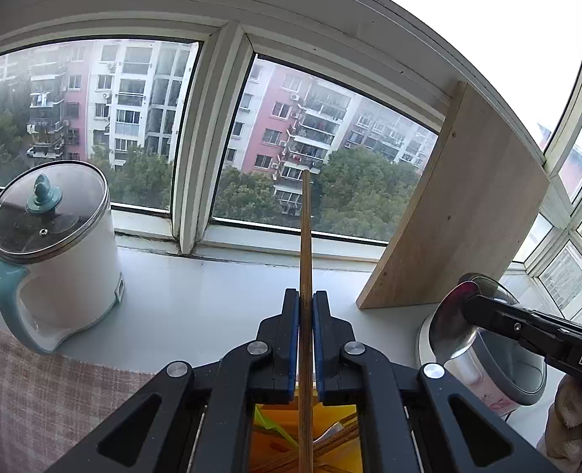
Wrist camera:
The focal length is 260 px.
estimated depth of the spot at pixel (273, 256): 46.6 cm.
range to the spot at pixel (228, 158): 37.3 cm.
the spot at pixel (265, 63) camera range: 28.2 cm.
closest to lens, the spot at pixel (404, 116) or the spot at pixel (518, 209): The spot at pixel (404, 116).
